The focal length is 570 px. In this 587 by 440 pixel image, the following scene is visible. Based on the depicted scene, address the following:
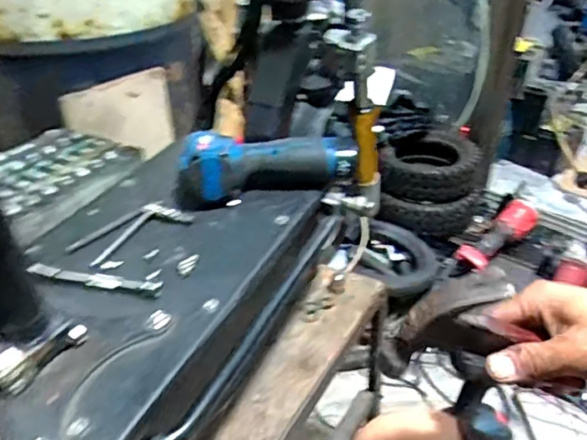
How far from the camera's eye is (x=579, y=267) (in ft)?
3.87

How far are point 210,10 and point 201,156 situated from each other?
92.4 cm

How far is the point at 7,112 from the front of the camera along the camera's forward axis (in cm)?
117.3

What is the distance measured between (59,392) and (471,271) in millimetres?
983

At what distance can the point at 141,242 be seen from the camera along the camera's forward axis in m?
0.54

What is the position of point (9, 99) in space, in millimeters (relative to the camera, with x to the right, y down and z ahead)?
(-578, -245, 1155)

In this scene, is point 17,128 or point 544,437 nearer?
point 544,437

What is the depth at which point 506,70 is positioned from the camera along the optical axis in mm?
1548

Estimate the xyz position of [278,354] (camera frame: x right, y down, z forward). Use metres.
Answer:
(-0.016, 0.150, 0.633)

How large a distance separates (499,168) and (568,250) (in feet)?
1.64

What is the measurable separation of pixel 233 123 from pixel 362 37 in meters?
0.25

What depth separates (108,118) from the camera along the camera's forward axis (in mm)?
1154

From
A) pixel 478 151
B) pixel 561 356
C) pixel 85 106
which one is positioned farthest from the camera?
pixel 478 151

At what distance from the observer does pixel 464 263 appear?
3.961 ft

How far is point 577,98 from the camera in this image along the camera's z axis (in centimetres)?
206.5

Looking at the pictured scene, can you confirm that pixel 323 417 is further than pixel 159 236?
Yes

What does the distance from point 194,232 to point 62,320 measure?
161 millimetres

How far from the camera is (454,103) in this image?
5.067 ft

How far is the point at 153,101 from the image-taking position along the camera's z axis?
3.992 feet

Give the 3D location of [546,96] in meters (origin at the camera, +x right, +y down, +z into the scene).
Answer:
(0.731, -0.358, 1.637)

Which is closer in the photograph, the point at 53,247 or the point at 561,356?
the point at 561,356

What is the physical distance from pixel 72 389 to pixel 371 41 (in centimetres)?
52.4

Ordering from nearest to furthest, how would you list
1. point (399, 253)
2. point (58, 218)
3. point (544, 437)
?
point (58, 218) < point (544, 437) < point (399, 253)
